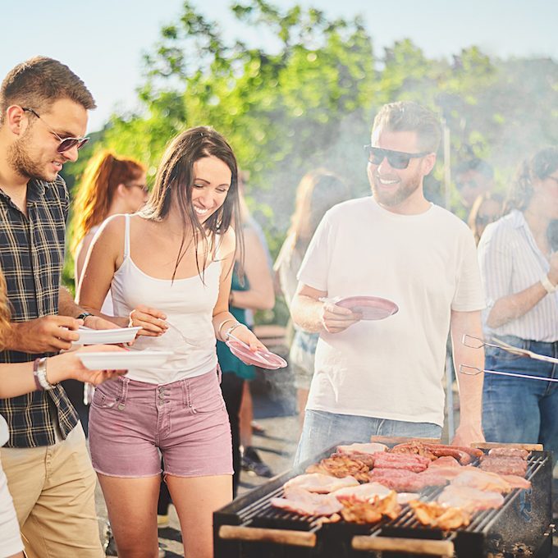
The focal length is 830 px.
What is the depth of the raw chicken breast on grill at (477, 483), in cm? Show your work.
Endpoints: (452, 478), (512, 489)
Actual size ≈ 18.3 cm
Apparent size = √((512 − 452)² + (489 − 478)²) = 61 px
Depth = focal length × actual size / apparent size = 830 × 18.3 / 61 = 249.0 cm
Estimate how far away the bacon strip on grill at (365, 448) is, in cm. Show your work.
Endpoints: (336, 448), (388, 448)
Actual size ≈ 18.2 cm
Apparent size = 388 − 336 = 52 px
Depth = focal length × actual size / apparent size = 830 × 18.2 / 52 = 290.5 cm
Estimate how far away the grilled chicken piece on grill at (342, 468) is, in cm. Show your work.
Endpoints: (309, 467), (368, 478)
Actual size ≈ 19.4 cm
Apparent size = √((368 − 309)² + (478 − 467)²) = 60 px
Depth = focal length × actual size / apparent size = 830 × 19.4 / 60 = 268.4 cm
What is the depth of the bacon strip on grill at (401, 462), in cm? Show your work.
Endpoints: (373, 456), (429, 463)
Actual size ≈ 18.7 cm
Apparent size = √((429 − 373)² + (463 − 456)²) = 56 px
Depth = focal length × actual size / apparent size = 830 × 18.7 / 56 = 277.2 cm
